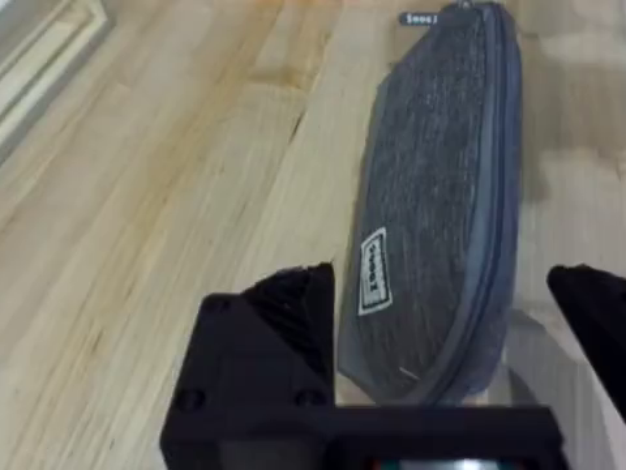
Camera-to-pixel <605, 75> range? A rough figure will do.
Approx. 34 cm.
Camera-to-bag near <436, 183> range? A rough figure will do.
Approx. 20 cm.
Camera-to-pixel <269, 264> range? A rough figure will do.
Approx. 26 cm.
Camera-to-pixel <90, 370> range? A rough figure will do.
Approx. 24 cm.
